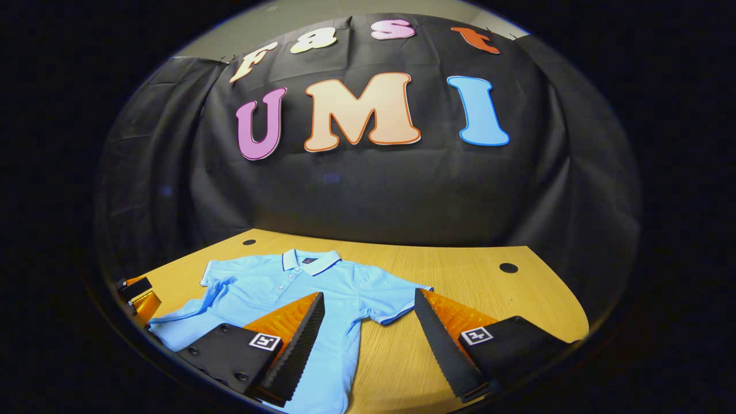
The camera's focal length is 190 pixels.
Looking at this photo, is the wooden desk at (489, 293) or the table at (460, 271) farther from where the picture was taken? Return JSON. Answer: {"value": "table"}
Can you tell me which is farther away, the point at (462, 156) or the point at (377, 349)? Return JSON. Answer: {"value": "point at (462, 156)"}
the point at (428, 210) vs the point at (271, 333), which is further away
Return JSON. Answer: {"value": "point at (428, 210)"}
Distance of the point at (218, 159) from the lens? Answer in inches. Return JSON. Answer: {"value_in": 24.7}
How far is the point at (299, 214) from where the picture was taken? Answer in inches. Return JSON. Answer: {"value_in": 26.0}
